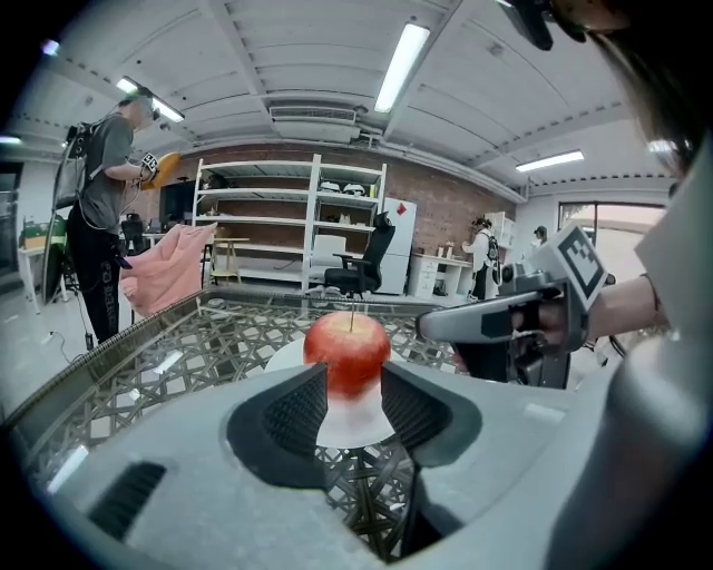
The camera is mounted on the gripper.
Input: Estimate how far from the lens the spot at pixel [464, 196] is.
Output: 3185 mm, roughly.
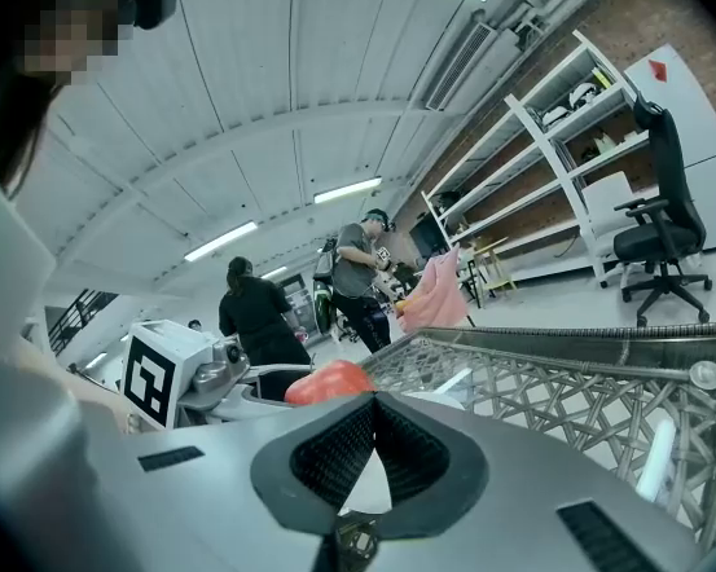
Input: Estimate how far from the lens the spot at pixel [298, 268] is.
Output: 5313 mm, roughly.
